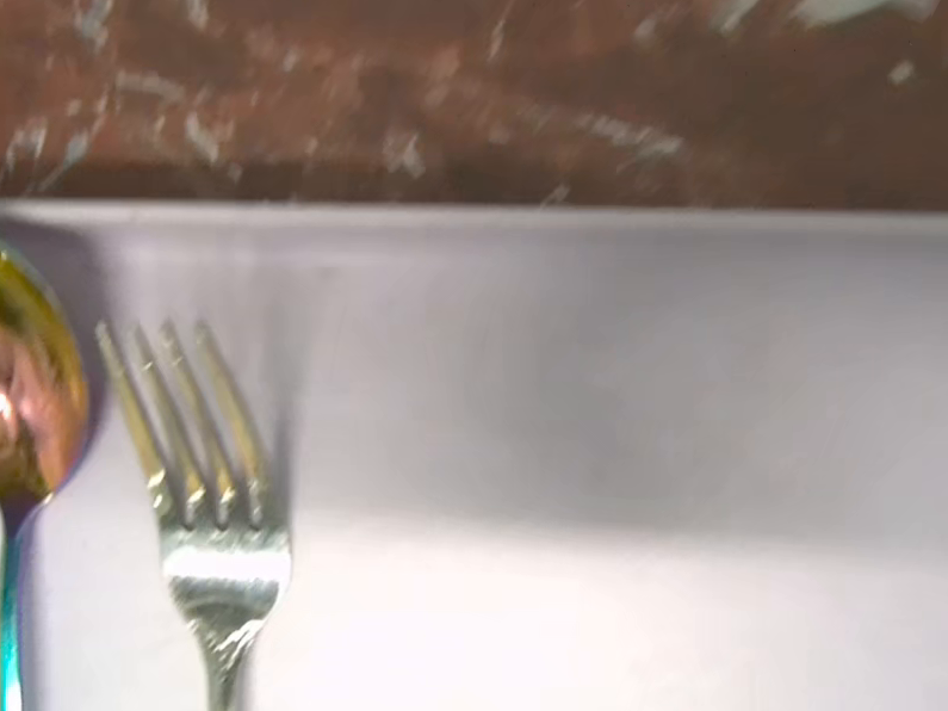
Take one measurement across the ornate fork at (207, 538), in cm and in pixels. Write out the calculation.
True size ~ 2.8 cm
Edges: (161, 551), (286, 518)
Apparent size = sqrt((286 - 161)**2 + (551 - 518)**2) = 129 px
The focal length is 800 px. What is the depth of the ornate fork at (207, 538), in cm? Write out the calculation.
Distance = focal length * true size / apparent size = 800 * 2.8 / 129 = 17.4 cm
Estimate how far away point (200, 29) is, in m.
0.163
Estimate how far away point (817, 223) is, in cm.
14.8
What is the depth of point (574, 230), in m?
0.157
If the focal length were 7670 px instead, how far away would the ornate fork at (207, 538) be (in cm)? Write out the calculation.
Distance = focal length * true size / apparent size = 7670 * 2.8 / 129 = 166.5 cm
